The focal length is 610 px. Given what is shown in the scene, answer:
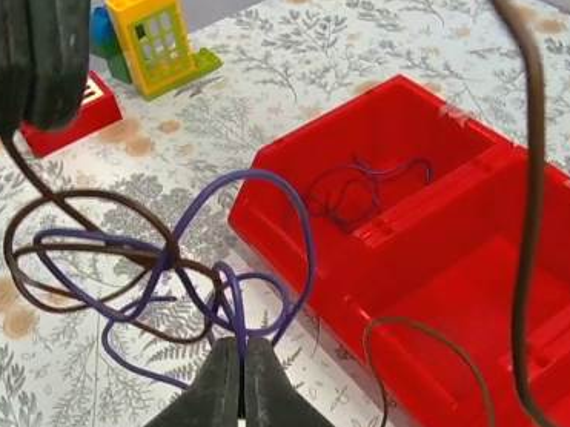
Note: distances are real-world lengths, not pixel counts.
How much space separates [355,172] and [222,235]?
125 mm

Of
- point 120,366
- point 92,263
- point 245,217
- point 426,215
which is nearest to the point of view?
point 426,215

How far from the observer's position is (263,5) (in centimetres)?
78.1

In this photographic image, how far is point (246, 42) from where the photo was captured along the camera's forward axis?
28.53 inches

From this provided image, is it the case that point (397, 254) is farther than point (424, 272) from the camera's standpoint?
No

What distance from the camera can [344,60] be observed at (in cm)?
67.6

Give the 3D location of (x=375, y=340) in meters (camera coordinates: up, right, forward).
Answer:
(-0.080, 0.057, 0.379)

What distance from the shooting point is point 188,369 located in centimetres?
42.5

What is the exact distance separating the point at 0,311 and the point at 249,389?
44.4 centimetres

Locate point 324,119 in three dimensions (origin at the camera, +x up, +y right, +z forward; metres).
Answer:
(0.072, 0.030, 0.478)

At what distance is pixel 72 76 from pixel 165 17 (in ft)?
1.922

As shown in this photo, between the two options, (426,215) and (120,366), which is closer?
(426,215)

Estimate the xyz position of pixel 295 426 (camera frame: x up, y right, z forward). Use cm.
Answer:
(-3.1, 0.2, 8.7)

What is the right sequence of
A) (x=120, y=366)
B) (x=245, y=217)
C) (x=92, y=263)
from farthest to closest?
(x=92, y=263)
(x=245, y=217)
(x=120, y=366)

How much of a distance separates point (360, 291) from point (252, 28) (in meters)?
0.447

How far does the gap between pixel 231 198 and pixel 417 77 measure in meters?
0.241

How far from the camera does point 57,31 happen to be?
0.072 metres

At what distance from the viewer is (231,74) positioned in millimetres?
683

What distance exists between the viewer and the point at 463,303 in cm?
43.8

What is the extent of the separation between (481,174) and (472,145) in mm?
47

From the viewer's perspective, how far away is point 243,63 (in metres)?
0.694

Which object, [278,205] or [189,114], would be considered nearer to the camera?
[278,205]

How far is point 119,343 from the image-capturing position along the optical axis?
0.447 m
